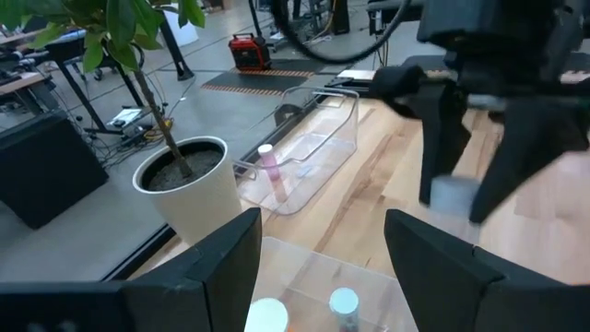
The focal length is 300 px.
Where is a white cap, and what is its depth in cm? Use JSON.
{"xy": [345, 298], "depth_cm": 27.9}
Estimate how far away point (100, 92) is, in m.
3.984
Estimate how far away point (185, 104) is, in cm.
347.9
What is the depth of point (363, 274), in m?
0.370
